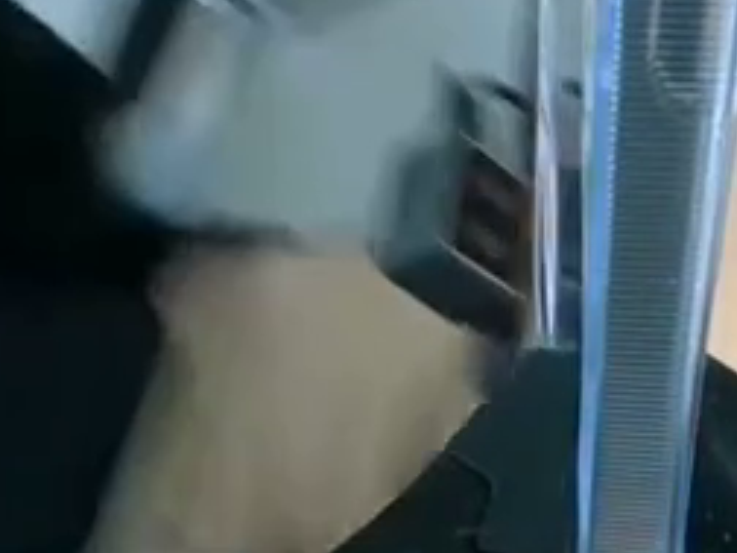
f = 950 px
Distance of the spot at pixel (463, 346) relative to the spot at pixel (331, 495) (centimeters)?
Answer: 7.1
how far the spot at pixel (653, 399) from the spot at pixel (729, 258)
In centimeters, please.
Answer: 21.1
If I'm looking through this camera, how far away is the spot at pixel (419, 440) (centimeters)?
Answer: 32.0
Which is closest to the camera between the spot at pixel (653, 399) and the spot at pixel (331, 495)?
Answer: spot at pixel (653, 399)
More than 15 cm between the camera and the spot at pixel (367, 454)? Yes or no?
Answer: yes
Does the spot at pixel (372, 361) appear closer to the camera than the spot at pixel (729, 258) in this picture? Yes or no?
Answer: no
